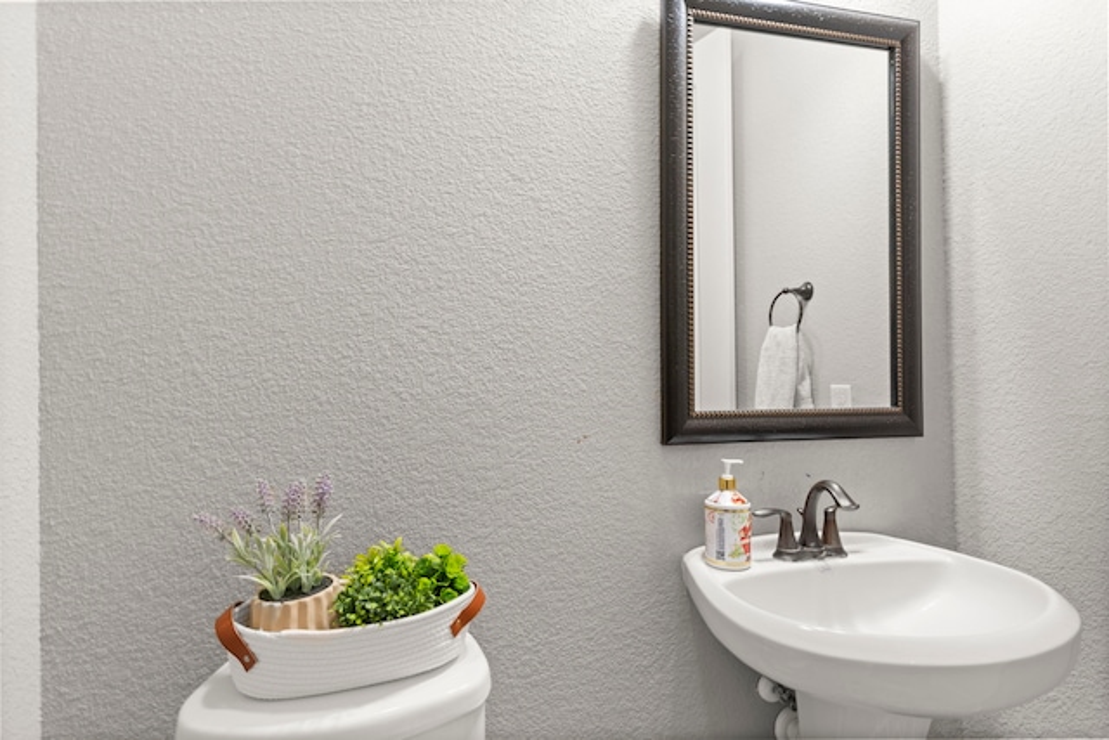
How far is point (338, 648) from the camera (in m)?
0.750
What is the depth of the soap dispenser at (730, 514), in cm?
104.7
